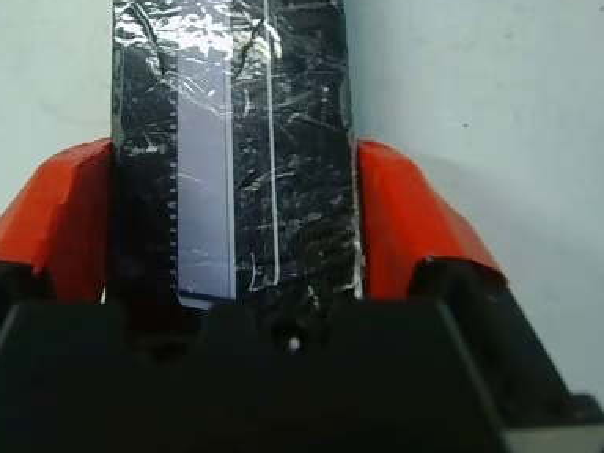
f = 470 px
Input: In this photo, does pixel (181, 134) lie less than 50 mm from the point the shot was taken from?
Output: no
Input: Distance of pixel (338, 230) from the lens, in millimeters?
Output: around 101 mm
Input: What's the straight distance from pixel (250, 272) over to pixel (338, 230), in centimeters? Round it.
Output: around 2 cm
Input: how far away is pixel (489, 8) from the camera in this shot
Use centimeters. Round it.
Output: around 12 cm
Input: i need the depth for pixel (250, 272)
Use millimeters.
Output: around 101 mm
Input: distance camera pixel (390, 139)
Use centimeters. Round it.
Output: around 12 cm
